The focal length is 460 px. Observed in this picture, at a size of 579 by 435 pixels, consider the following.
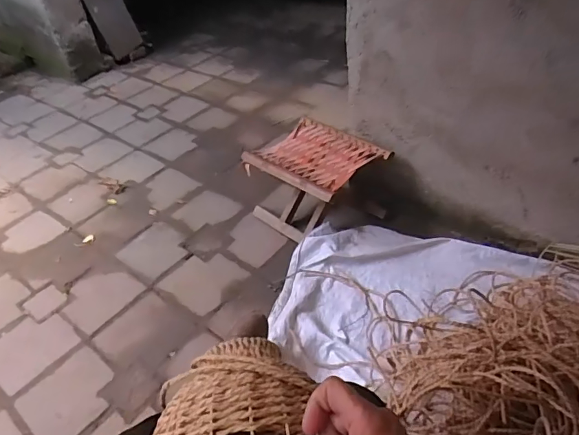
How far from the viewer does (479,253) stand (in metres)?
1.224

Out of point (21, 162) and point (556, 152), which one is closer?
point (556, 152)

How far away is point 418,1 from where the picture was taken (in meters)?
0.977

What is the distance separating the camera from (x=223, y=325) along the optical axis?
1121 millimetres

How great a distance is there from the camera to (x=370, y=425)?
1.070 feet

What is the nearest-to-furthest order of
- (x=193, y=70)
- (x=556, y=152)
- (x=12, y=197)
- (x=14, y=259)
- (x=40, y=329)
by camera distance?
(x=556, y=152), (x=40, y=329), (x=14, y=259), (x=12, y=197), (x=193, y=70)

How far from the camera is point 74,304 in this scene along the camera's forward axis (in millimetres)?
1236

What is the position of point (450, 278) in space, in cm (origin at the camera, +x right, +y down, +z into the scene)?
(42.3, 16.0, 119.9)

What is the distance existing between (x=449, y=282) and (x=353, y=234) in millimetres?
282

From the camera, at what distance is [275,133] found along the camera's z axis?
183.6cm

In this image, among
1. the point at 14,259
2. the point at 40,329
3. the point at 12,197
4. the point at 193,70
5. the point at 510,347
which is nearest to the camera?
the point at 510,347

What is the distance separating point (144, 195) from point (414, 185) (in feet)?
3.000

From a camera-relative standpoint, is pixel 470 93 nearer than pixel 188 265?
Yes

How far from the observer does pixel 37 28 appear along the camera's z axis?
2.306m

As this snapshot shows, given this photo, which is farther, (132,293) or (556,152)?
(132,293)

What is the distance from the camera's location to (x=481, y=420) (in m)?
0.756

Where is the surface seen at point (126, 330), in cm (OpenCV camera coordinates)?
(-40.5, 28.0, 113.8)

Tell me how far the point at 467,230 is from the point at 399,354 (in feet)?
1.512

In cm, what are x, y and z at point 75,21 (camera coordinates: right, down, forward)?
(-108.1, -99.1, 231.5)

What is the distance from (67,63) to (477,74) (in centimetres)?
211.0

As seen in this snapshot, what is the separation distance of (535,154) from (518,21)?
0.996 feet

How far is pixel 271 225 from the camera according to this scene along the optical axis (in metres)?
1.383
